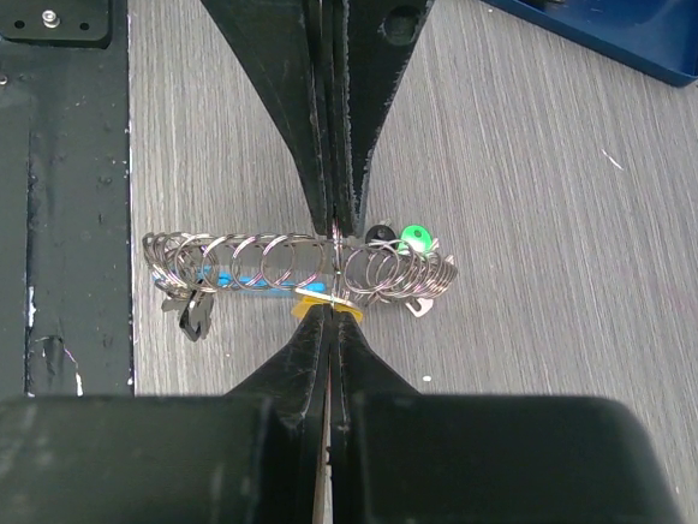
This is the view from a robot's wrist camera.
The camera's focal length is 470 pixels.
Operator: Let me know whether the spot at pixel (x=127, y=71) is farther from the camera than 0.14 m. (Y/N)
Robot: Y
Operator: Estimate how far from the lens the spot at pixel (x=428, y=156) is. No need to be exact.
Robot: roughly 0.35 m
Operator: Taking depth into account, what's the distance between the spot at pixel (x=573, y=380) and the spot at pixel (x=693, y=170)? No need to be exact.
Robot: roughly 0.22 m
